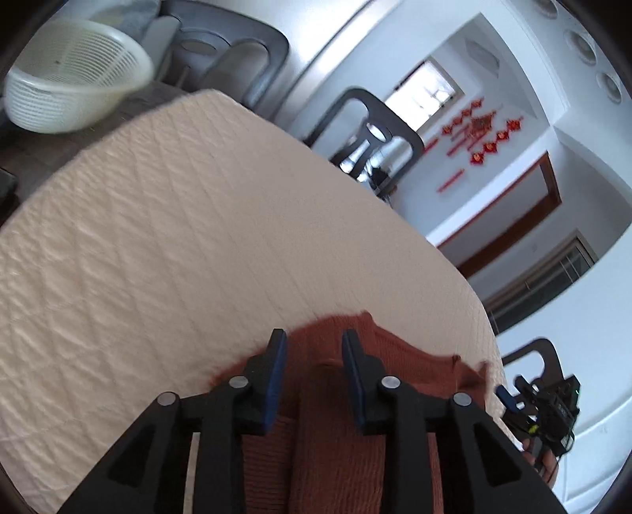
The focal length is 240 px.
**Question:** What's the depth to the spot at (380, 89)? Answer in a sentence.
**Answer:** The spot at (380, 89) sits about 142.7 cm away.

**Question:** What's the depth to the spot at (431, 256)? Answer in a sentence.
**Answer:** The spot at (431, 256) sits about 48.8 cm away.

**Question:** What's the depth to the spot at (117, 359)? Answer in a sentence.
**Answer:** The spot at (117, 359) sits about 9.0 cm away.

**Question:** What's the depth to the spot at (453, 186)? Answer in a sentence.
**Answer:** The spot at (453, 186) sits about 244.8 cm away.

